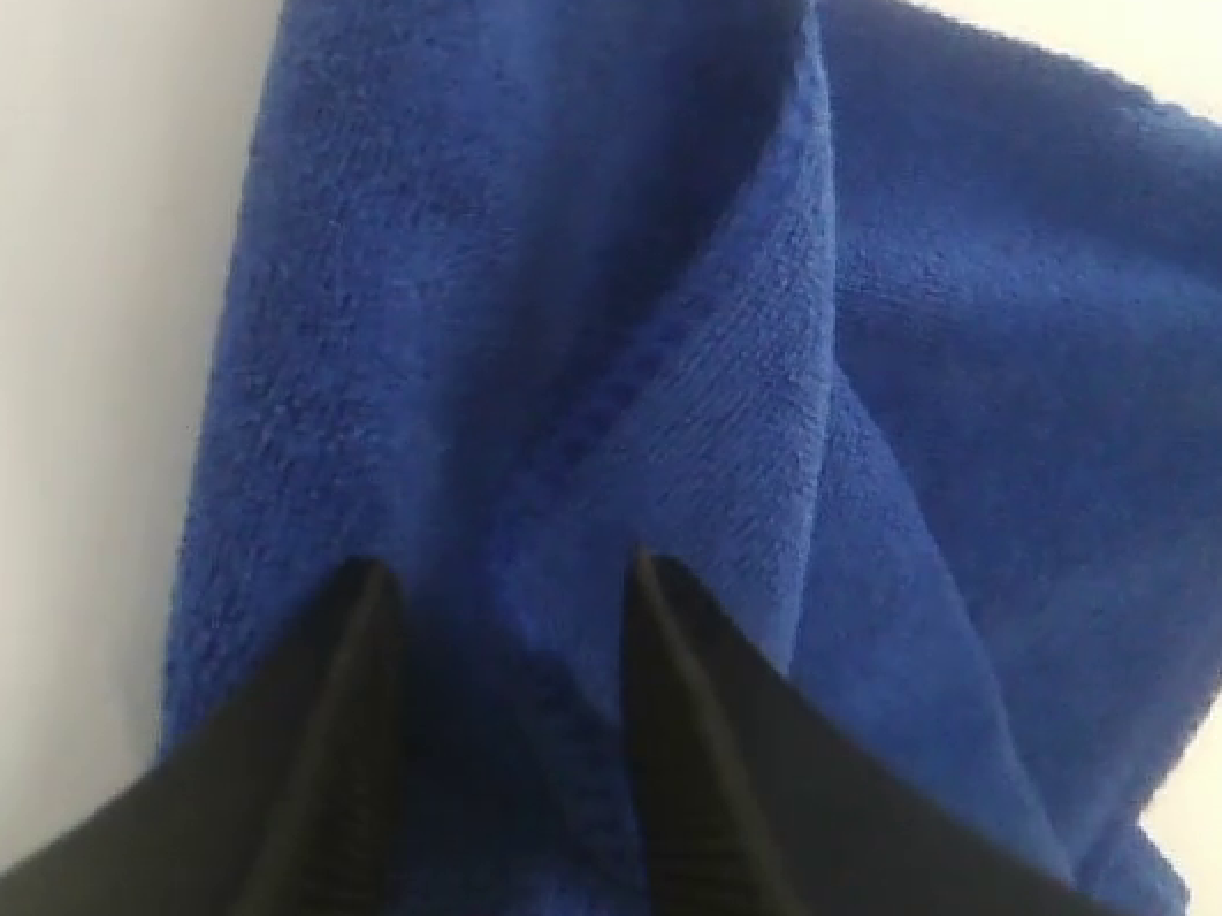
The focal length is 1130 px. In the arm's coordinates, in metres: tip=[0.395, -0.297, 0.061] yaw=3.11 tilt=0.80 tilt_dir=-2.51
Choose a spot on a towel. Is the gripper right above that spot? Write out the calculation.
Towel: at (523, 182)
Spot straight below the gripper: (490, 635)
Error right in the image ≈ 0.004 m
Error up in the image ≈ 0.050 m
Image right, in the arm's axes = (cos(yaw), sin(yaw)) = (cos(3.11), sin(3.11)) = (-1.000, 0.032)
Image up, in the arm's axes = (-sin(yaw), cos(yaw)) = (-0.032, -1.000)
Move = error right × image right + error up × image up = 0.004 × (-1.000, 0.032) + 0.050 × (-0.032, -1.000) = (-0.006, -0.050) m
Target = tip + move = (0.395, -0.297) + (-0.006, -0.050) = (0.389, -0.347) m
Length of the move = √((-0.006)² + (-0.050)²) = 0.050 m
Lined up (within 0.02 m)? 0.050 ≥ 0.02, so no
